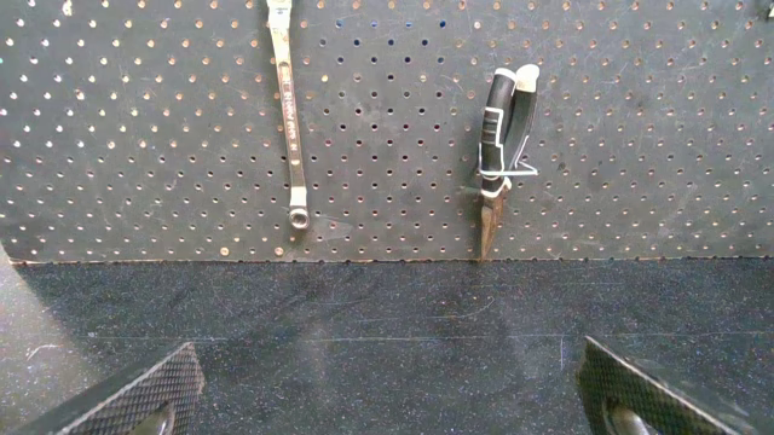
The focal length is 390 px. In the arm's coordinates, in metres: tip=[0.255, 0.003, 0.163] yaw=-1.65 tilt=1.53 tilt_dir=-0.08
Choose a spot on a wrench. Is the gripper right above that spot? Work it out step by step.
Wrench: pixel (290, 121)
Where the gripper would land: below the image
Offset right in the image: about -0.086 m
Offset up in the image: about 0.239 m
Image right, in the arm's axes = (cos(yaw), sin(yaw)) = (cos(-1.65), sin(-1.65)) = (-0.079, -0.997)
Image up, in the arm's axes = (-sin(yaw), cos(yaw)) = (0.997, -0.079)
Move = offset right * image right + offset up * image up = -0.086 * (-0.079, -0.997) + 0.239 * (0.997, -0.079) = (0.245, 0.067) m
Target = tip + move = (0.255, 0.003) + (0.245, 0.067) = (0.500, 0.070) m
Distance to move = sqrt(0.245^2 + 0.067^2) = 0.254 m
Lined up (within 0.02 m)? 0.254 >= 0.02, so no
